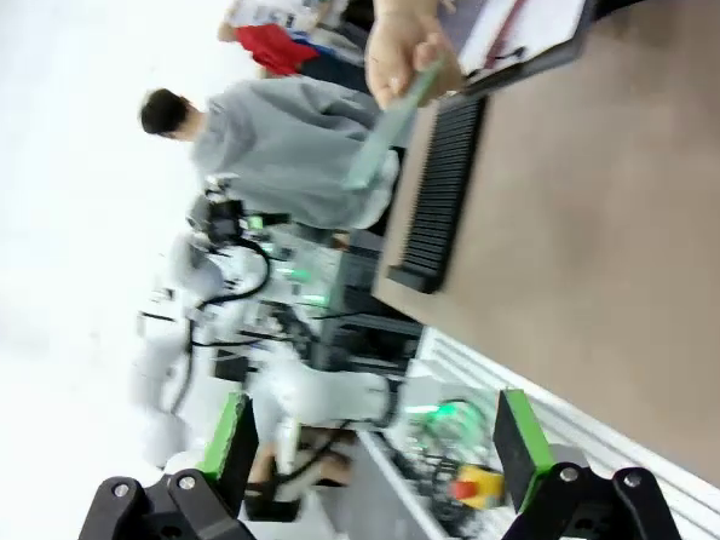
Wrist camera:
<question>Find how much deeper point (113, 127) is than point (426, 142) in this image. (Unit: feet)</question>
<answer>about 9.9 feet</answer>
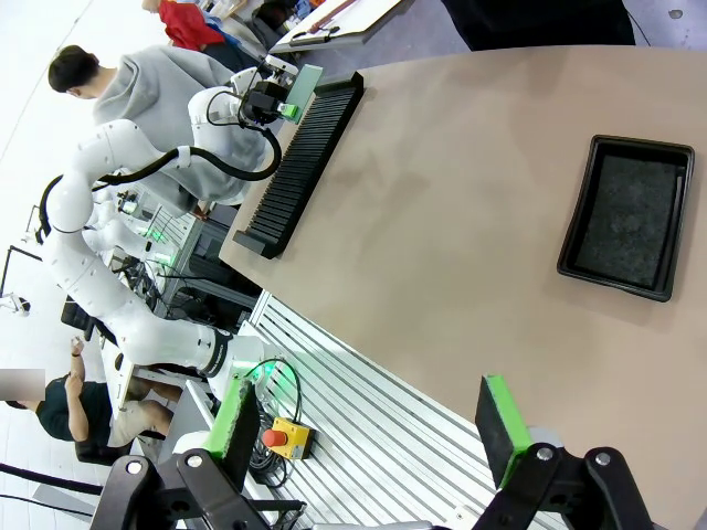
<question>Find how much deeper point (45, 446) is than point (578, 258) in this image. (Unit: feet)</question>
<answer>about 6.4 feet</answer>
